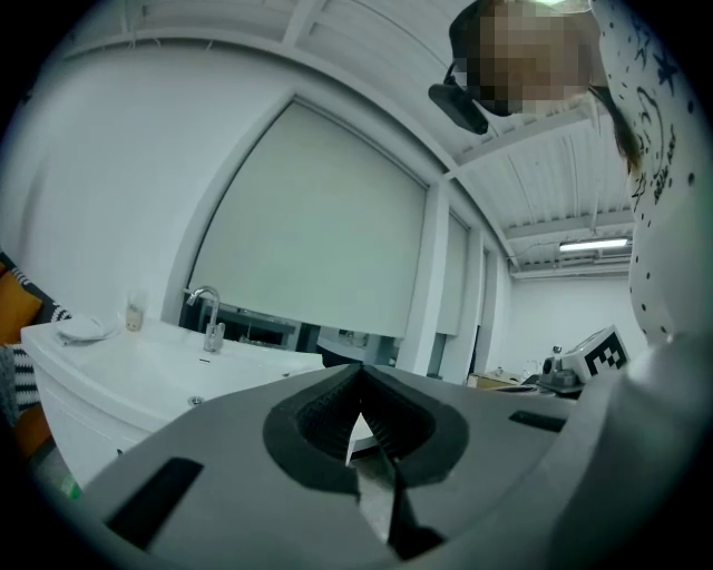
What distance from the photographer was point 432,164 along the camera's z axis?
4.368ft

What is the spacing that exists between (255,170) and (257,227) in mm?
351

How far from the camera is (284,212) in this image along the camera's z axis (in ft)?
2.88

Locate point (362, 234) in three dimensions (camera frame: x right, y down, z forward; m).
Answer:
(0.039, -0.342, 1.139)

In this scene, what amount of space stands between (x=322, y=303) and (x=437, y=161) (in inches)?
67.37

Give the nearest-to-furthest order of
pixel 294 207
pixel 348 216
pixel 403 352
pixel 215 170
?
pixel 215 170
pixel 294 207
pixel 348 216
pixel 403 352

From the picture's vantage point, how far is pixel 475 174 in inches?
58.41

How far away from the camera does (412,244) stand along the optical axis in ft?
4.56

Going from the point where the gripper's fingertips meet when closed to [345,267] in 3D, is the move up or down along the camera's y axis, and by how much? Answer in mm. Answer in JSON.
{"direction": "up", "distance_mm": 156}

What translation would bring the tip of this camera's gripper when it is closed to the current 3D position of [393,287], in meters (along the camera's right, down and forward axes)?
(0.278, -0.020, 1.176)

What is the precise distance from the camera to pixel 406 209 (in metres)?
1.35

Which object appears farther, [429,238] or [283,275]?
[429,238]

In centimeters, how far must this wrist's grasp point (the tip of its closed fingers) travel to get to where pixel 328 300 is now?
93.7

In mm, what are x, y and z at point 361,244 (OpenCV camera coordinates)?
(31, -270, 1134)

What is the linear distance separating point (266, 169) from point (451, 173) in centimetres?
169.3

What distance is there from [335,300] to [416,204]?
3.728ft

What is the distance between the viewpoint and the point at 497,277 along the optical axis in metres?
2.08

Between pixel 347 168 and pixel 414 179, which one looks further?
pixel 414 179

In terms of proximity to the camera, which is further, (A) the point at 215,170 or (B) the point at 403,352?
(B) the point at 403,352

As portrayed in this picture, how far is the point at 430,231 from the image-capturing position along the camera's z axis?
138.7 centimetres

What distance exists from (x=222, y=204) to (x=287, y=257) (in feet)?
1.54

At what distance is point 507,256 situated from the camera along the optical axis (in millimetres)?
2241

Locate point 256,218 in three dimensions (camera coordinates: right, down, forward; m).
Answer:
(-0.544, -0.353, 0.803)

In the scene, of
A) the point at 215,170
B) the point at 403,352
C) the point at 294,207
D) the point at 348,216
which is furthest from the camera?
the point at 403,352

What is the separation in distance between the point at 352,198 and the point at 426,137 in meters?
0.99

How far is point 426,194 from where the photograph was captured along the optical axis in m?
1.49

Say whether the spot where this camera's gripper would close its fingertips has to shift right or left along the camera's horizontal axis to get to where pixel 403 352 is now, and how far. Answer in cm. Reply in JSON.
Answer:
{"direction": "right", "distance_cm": 38.3}
